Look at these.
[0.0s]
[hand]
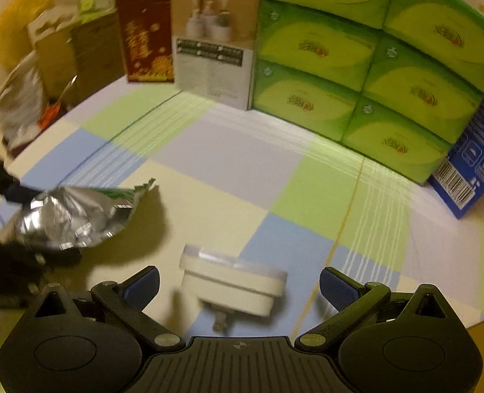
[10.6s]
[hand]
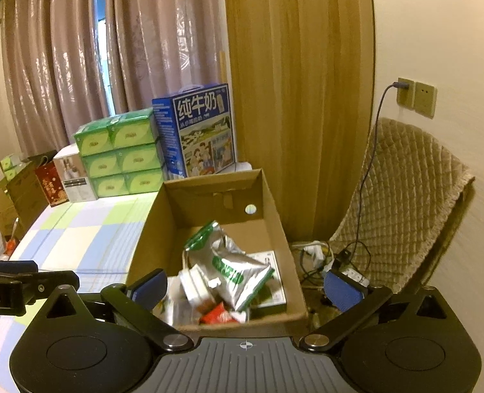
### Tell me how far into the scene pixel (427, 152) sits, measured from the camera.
about 45.7 centimeters

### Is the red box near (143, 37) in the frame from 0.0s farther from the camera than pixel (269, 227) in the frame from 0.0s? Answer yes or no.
yes

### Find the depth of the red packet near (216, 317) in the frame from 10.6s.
about 28.9 centimeters

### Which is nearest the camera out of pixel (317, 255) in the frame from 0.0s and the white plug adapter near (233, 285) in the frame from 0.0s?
the white plug adapter near (233, 285) in the frame from 0.0s

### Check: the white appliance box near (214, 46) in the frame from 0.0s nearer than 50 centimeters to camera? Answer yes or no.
yes

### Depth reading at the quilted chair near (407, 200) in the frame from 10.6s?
about 53.8 centimeters

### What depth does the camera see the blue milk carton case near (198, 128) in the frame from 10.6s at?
about 64.7 centimeters

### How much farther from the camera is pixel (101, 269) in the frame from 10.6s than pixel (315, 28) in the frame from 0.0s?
24.0 centimeters

